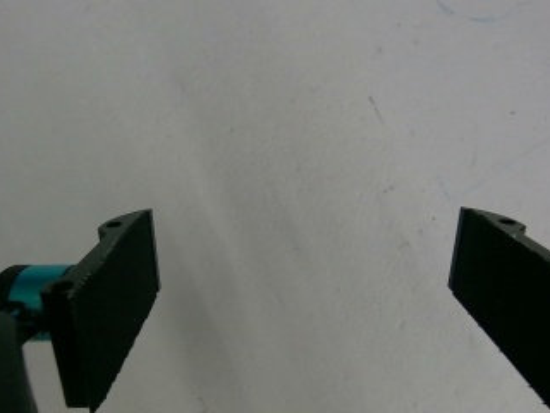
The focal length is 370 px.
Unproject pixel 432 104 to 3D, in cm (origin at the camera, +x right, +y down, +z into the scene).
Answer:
(8.2, -5.3, 19.7)

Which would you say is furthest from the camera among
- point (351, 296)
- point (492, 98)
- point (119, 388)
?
point (492, 98)

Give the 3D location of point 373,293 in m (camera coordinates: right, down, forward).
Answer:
(0.047, 0.041, 0.178)

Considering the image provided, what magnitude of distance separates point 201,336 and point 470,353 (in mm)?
133

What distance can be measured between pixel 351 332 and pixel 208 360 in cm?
6.6

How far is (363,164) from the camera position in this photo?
18.3cm

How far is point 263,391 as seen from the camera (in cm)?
16.2

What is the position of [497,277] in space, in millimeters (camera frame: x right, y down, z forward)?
(50, 16, 85)

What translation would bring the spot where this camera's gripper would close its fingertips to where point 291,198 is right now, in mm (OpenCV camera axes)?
(2, -10, 60)

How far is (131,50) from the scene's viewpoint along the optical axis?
162 mm

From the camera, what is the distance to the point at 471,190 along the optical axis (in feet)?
0.647

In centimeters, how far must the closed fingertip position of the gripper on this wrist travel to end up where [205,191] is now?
6.4

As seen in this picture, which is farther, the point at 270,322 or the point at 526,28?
the point at 526,28

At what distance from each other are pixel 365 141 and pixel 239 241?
79 mm

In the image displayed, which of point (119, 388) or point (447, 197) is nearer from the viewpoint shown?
point (119, 388)

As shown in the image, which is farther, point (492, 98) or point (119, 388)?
point (492, 98)

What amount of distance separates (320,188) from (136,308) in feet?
0.361

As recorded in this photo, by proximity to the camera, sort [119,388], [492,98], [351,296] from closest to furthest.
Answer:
1. [119,388]
2. [351,296]
3. [492,98]

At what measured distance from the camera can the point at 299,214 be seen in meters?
0.173

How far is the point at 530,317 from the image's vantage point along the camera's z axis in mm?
75

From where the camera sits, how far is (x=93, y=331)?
6.7cm

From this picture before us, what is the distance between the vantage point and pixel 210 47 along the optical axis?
17.1 cm

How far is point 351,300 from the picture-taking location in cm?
17.5

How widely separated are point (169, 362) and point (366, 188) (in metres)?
0.119

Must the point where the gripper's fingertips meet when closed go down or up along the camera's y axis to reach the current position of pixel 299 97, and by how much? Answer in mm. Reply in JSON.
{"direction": "up", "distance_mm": 59}

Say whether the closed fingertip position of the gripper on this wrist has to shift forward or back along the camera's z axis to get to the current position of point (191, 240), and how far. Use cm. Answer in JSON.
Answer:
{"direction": "forward", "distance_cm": 4.8}

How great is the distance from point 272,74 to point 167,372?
14.0 cm
